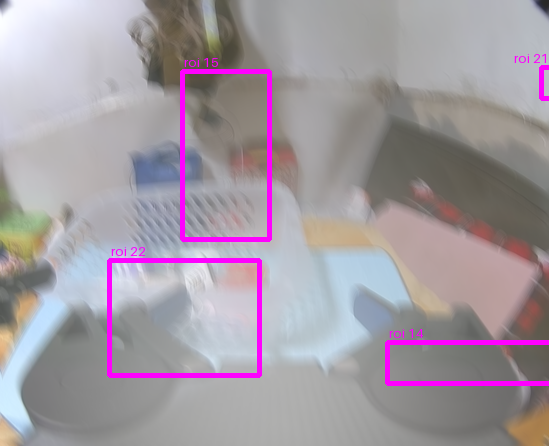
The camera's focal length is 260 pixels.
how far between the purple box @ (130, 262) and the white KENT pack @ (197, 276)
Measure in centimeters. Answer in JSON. {"answer_cm": 11}
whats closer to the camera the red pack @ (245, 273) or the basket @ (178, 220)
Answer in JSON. {"answer": "red pack"}
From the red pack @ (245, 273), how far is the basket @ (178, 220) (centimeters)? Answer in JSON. {"answer_cm": 13}
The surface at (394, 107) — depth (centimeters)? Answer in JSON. {"answer_cm": 99}
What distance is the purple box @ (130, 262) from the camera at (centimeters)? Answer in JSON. {"answer_cm": 31}
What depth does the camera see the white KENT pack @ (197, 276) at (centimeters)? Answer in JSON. {"answer_cm": 28}
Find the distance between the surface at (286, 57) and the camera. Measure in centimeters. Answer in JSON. {"answer_cm": 79}
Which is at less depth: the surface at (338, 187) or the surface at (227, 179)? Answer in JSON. {"answer": "surface at (227, 179)"}
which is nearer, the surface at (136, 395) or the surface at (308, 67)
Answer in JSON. {"answer": "surface at (136, 395)"}
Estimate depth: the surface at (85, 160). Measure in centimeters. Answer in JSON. {"answer_cm": 75}
